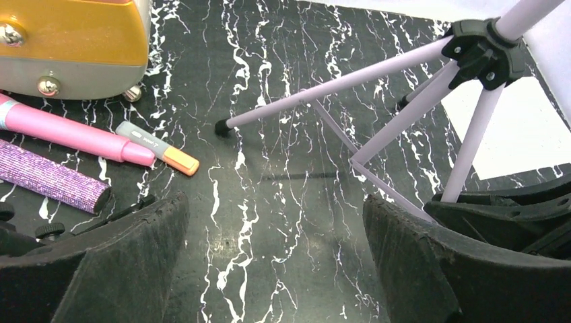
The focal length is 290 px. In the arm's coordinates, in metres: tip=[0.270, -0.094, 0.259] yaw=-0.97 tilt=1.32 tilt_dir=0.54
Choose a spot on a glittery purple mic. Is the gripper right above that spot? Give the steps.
Glittery purple mic: at (28, 171)
Where the gripper would land: (231, 258)
Error right in the picture ≈ -0.233 m
Error up in the picture ≈ 0.078 m
Picture right, in the arm's axes = (cos(yaw), sin(yaw)) = (cos(-0.97), sin(-0.97)) = (0.565, -0.825)
Picture up, in the arm's axes = (-sin(yaw), cos(yaw)) = (0.825, 0.565)
Move = error right × picture right + error up × picture up = -0.233 × (0.565, -0.825) + 0.078 × (0.825, 0.565) = (-0.067, 0.236) m
Target = tip + move = (0.270, -0.094) + (-0.067, 0.236) = (0.203, 0.142) m
Distance to move = √((-0.067)² + 0.236²) = 0.245 m
Lined up (within 0.02 m)? 0.245 ≥ 0.02, so no
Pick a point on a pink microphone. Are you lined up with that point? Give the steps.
Pink microphone: at (26, 120)
Where the gripper would land: (231, 258)
Error right in the picture ≈ -0.256 m
Error up in the picture ≈ 0.141 m
Picture right, in the arm's axes = (cos(yaw), sin(yaw)) = (cos(-0.97), sin(-0.97)) = (0.565, -0.825)
Picture up, in the arm's axes = (-sin(yaw), cos(yaw)) = (0.825, 0.565)
Move = error right × picture right + error up × picture up = -0.256 × (0.565, -0.825) + 0.141 × (0.825, 0.565) = (-0.028, 0.291) m
Target = tip + move = (0.270, -0.094) + (-0.028, 0.291) = (0.242, 0.197) m
Distance to move = √((-0.028)² + 0.291²) = 0.292 m
Lined up (within 0.02 m)? 0.292 ≥ 0.02, so no
